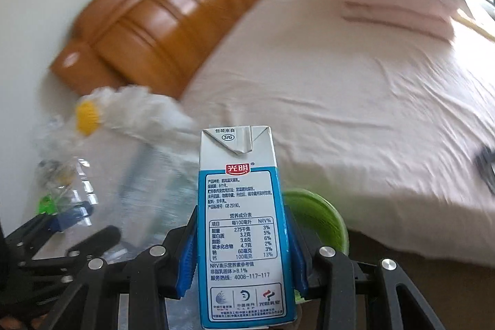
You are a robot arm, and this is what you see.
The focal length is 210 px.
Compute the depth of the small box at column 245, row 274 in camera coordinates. 82 millimeters
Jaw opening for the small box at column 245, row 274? 41 millimeters
